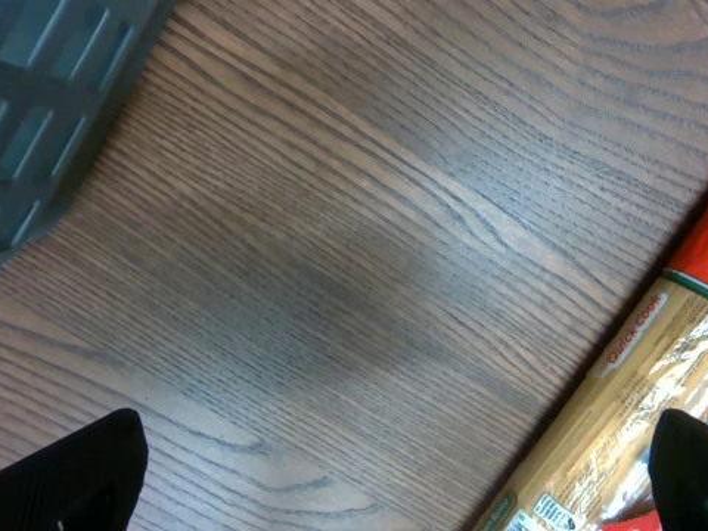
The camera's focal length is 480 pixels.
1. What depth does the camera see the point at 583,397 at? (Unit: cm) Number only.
22.5
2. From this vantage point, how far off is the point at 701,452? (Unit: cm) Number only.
7.4
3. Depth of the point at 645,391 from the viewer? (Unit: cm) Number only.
21.1
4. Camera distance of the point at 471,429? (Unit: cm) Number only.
24.4
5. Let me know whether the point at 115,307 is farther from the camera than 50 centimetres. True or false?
False.
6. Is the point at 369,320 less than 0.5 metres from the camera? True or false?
True.
